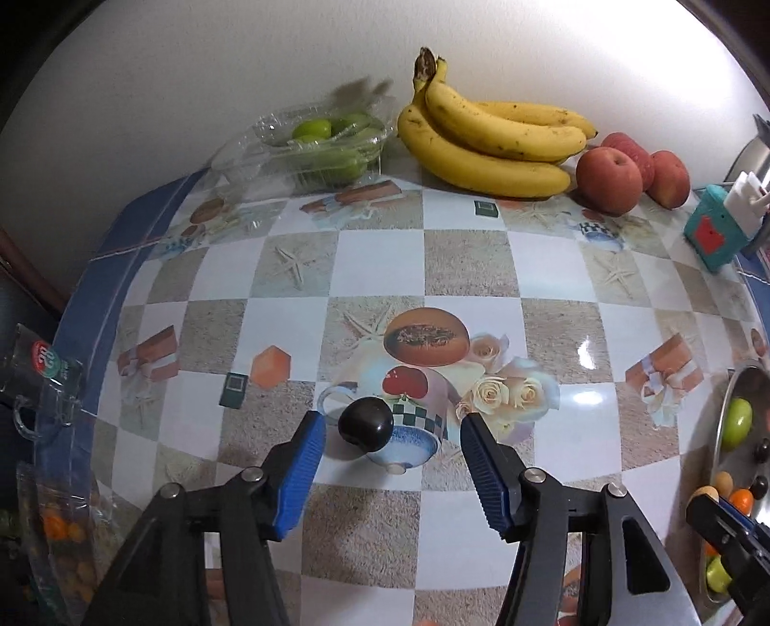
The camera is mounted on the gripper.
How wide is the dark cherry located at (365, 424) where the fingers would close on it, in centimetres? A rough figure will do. 3
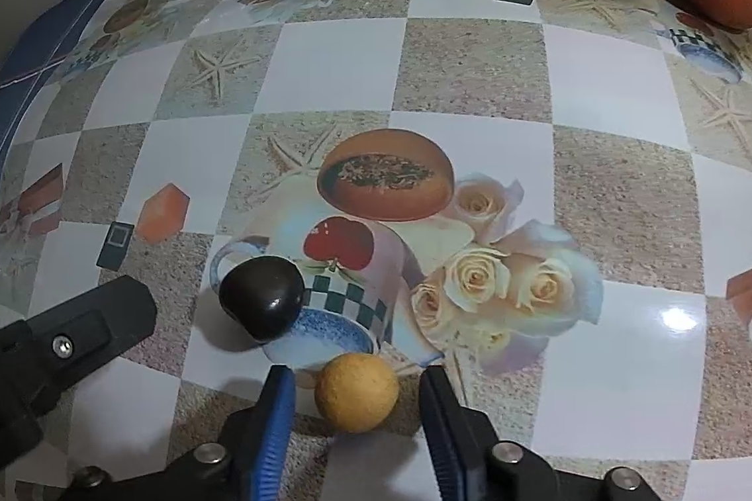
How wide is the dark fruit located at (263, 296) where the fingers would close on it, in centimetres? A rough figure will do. 3
